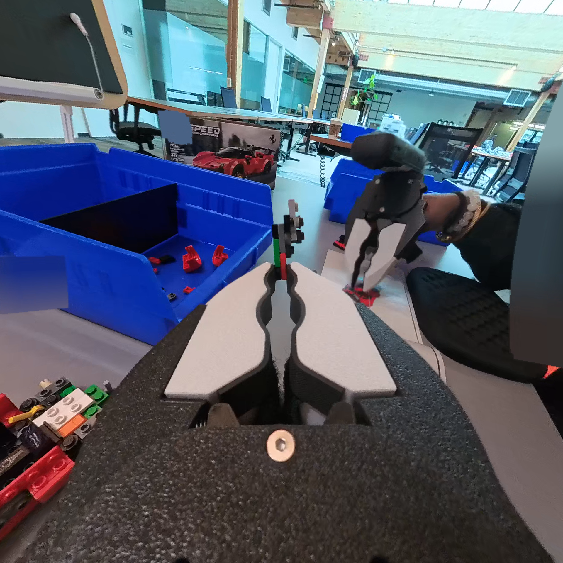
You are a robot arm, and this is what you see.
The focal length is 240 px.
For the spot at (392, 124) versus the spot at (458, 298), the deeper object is the spot at (392, 124).
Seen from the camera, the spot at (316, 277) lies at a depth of eleven centimetres.
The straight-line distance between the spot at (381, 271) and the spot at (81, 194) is forty-three centimetres.
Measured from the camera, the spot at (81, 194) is thirty-four centimetres away.
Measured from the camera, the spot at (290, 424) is seventeen centimetres away.
